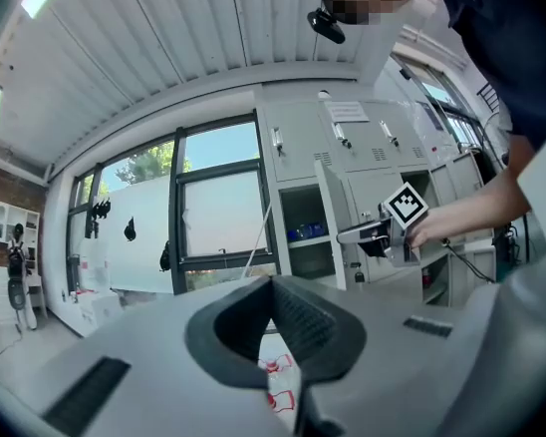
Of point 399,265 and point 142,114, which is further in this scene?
point 142,114

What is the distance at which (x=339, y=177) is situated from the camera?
1.867ft

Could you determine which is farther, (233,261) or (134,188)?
(134,188)

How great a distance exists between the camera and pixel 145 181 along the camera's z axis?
55.14 inches

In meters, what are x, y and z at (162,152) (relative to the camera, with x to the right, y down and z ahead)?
(-1.333, -0.779, 1.458)

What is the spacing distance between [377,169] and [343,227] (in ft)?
1.317

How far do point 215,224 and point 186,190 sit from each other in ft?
1.608

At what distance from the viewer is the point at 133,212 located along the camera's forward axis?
135.5 cm

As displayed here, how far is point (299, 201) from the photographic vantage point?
0.771m

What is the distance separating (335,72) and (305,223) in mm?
1665

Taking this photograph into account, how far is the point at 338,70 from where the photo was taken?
1.097 metres

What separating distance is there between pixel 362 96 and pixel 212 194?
6.176ft

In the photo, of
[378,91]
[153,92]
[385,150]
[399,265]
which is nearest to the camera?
[399,265]

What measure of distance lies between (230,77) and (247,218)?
141.3 cm

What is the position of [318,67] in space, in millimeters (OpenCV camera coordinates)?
(496, -1566, 1100)

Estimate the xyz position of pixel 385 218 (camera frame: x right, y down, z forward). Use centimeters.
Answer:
(22.6, 0.5, 26.6)

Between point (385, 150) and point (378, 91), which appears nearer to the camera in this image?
point (385, 150)

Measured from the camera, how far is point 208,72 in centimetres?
107.6

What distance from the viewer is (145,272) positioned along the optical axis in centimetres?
126.5

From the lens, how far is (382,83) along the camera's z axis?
43.90 inches

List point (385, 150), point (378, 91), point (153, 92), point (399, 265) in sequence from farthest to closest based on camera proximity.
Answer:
point (378, 91), point (153, 92), point (385, 150), point (399, 265)

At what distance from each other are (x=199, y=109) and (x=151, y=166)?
894mm

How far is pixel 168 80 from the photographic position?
101.1 cm
